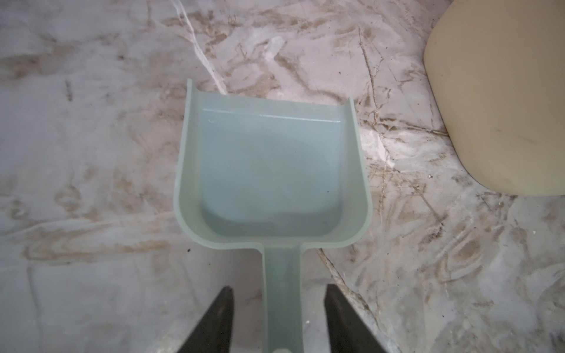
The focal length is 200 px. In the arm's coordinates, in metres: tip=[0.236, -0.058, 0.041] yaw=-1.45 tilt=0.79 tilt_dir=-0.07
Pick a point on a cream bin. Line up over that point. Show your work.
Cream bin: at (504, 106)
Going straight down, the gripper lands at: (273, 296)
Gap right in the picture ≈ 0.155 m
Gap up in the picture ≈ 0.109 m
Picture right, in the arm's axes = (cos(yaw), sin(yaw)) = (cos(-1.45), sin(-1.45)) = (0.121, -0.993)
Picture up, in the arm's axes = (-sin(yaw), cos(yaw)) = (0.993, 0.121)
Move = gap right × picture right + gap up × picture up = 0.155 × (0.121, -0.993) + 0.109 × (0.993, 0.121) = (0.127, -0.141) m
Goal = tip + move = (0.236, -0.058) + (0.127, -0.141) = (0.363, -0.199) m
Distance to move = √(0.127² + (-0.141)²) = 0.190 m
Lined up before moving (within 0.02 m)? 0.190 ≥ 0.02, so no
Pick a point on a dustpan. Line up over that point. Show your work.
Dustpan: at (272, 171)
Going straight down, the gripper lands at: (273, 296)
Gap right in the picture ≈ 0.003 m
Gap up in the picture ≈ 0.075 m
Picture right, in the arm's axes = (cos(yaw), sin(yaw)) = (cos(-1.45), sin(-1.45)) = (0.121, -0.993)
Picture up, in the arm's axes = (-sin(yaw), cos(yaw)) = (0.993, 0.121)
Move = gap right × picture right + gap up × picture up = 0.003 × (0.121, -0.993) + 0.075 × (0.993, 0.121) = (0.075, 0.006) m
Goal = tip + move = (0.236, -0.058) + (0.075, 0.006) = (0.311, -0.052) m
Distance to move = √(0.075² + 0.006²) = 0.075 m
Lined up before moving (within 0.02 m)? 0.075 ≥ 0.02, so no
